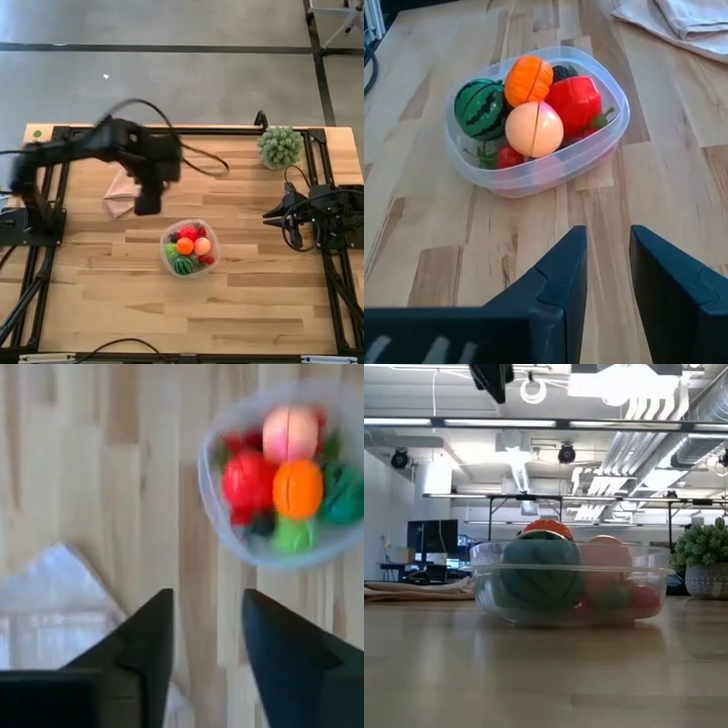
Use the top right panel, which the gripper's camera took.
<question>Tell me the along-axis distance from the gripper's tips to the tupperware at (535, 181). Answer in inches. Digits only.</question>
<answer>6.0</answer>
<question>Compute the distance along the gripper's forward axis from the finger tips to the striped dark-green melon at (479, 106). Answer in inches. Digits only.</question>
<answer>8.2</answer>
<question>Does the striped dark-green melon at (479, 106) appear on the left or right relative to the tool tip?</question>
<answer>left</answer>
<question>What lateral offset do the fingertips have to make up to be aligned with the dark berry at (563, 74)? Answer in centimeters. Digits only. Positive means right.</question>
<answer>-2.9</answer>
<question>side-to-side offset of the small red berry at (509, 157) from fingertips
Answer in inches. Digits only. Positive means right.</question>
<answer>-3.0</answer>
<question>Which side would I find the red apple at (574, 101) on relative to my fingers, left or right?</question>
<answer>left</answer>
